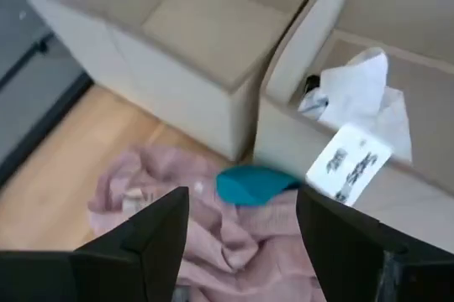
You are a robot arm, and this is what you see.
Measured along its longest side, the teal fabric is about 7.8 centimeters.
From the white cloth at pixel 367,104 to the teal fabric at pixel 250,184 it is 18.0 centimeters.
